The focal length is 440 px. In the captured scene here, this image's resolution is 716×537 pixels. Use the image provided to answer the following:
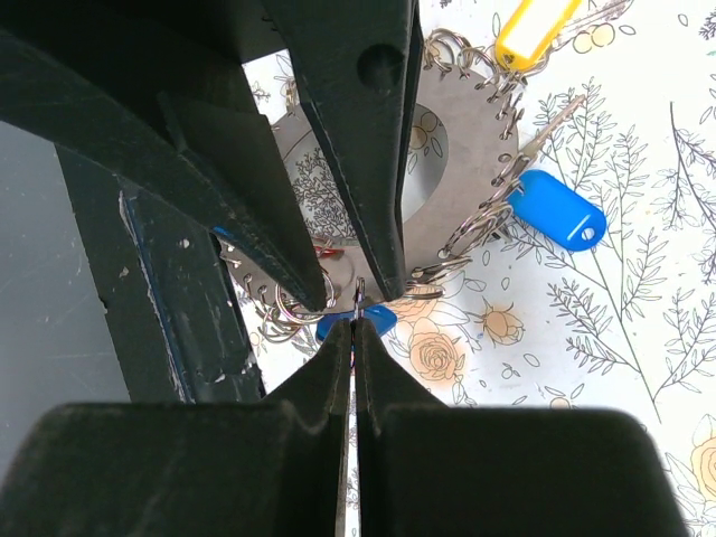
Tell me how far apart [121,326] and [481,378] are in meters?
0.261

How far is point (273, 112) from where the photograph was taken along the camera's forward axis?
256 millimetres

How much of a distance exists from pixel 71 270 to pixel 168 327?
10.8 cm

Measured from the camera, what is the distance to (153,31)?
78 millimetres

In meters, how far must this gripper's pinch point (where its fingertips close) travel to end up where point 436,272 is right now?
0.036

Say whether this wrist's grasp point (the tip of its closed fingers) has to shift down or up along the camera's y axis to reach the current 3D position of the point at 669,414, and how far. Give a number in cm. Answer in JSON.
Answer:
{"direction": "down", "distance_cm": 4.4}

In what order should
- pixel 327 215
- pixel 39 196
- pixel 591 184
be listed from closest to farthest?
1. pixel 591 184
2. pixel 327 215
3. pixel 39 196

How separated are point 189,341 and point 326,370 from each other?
0.773 ft

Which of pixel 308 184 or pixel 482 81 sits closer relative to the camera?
pixel 482 81

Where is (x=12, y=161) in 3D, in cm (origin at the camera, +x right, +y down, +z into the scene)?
(-28.6, -9.2, 35.9)

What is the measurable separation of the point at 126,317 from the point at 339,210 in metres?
0.190

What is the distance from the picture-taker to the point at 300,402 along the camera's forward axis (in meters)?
0.079

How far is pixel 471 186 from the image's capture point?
0.159 m

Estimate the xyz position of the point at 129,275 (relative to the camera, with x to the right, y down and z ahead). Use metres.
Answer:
(-0.166, 0.002, 0.317)

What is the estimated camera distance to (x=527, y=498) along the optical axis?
0.096ft

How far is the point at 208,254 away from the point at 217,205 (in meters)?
0.205

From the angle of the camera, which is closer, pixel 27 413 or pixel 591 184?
pixel 591 184

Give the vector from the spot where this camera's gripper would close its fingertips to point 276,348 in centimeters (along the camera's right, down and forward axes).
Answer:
(-4.9, 2.7, 12.3)

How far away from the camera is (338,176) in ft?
0.306

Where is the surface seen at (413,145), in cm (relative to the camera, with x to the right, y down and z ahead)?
(2.8, -6.5, 22.6)

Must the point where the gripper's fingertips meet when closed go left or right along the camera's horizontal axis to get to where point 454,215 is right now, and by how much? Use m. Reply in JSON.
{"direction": "right", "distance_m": 0.036}

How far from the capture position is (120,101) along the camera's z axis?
68mm

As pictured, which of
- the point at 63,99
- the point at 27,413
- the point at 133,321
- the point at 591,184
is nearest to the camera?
the point at 63,99

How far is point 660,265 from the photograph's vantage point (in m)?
0.189

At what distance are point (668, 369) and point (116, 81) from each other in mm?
226

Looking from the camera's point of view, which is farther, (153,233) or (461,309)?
(153,233)

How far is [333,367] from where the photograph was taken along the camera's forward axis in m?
0.098
